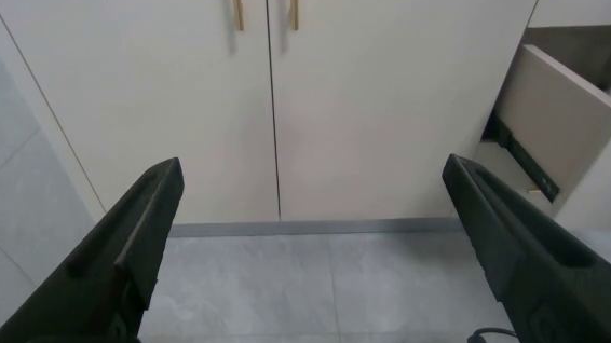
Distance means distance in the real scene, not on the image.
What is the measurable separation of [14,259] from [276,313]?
52.4cm

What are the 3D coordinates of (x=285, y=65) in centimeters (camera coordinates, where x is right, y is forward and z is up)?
(-3.5, 58.2, 17.7)

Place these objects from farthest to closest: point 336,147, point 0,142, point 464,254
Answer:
point 464,254, point 336,147, point 0,142

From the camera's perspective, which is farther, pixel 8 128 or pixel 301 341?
pixel 301 341

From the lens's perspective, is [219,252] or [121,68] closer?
[121,68]

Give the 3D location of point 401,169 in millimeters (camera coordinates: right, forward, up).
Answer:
(205, 761, 3)

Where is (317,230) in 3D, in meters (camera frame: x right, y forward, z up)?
(0.032, 0.960, -0.163)

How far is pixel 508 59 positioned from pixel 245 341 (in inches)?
29.79

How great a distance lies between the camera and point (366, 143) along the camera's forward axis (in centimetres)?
70.7

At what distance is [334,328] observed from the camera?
2.536 feet

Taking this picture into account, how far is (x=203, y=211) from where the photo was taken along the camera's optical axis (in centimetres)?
81.3

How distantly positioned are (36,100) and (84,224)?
0.30 m

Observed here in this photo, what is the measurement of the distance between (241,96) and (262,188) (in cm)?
23.4

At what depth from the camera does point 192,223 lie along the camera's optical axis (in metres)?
0.83

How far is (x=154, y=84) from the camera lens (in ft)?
1.91

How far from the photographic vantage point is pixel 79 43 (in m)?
0.53

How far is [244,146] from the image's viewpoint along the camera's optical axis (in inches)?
27.14

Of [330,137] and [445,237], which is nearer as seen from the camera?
[330,137]

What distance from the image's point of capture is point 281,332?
30.08 inches

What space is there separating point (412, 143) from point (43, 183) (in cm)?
71.8

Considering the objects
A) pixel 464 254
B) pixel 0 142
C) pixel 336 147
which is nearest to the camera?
pixel 0 142

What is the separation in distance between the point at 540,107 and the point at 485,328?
0.49 m

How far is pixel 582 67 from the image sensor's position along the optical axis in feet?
2.04
